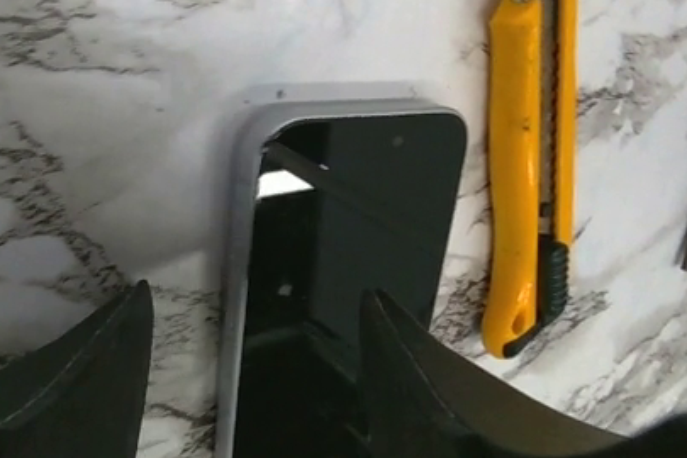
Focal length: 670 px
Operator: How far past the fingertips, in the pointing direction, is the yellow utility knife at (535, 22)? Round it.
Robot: Something like 7 cm.
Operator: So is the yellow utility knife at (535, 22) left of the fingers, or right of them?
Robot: Right, that's it.
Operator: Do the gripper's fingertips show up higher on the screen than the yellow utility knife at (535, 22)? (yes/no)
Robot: No.
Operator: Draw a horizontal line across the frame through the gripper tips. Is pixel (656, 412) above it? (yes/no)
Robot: No.
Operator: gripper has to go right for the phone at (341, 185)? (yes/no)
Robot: Yes.
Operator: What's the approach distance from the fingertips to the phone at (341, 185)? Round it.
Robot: Roughly 3 cm.
